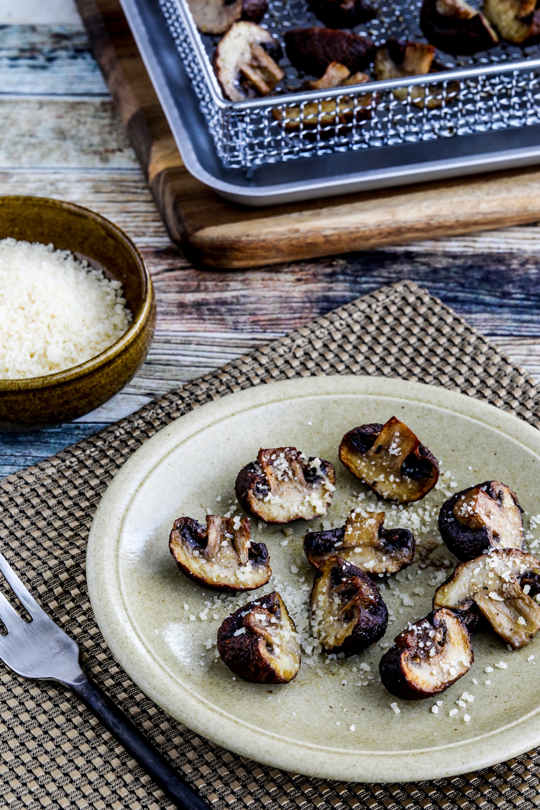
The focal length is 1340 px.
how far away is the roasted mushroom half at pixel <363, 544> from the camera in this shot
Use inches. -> 19.3
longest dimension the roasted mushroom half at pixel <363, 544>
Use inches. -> 1.6
